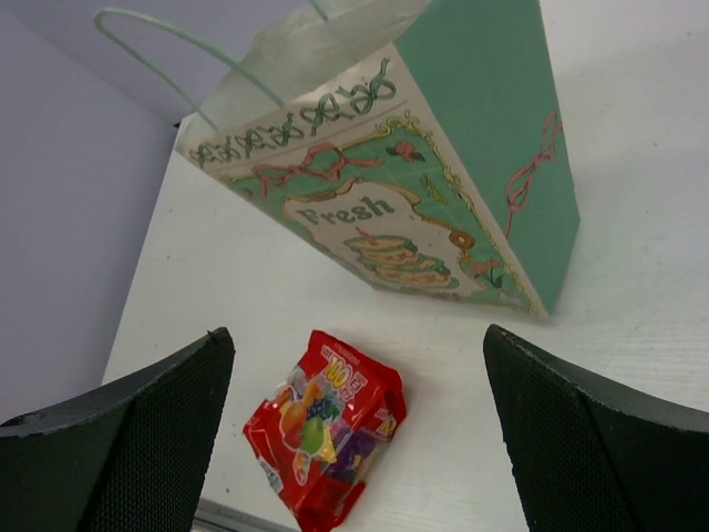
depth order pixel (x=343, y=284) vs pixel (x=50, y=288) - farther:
pixel (x=50, y=288)
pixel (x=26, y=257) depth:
29.0 inches
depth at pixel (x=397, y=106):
8.8 inches
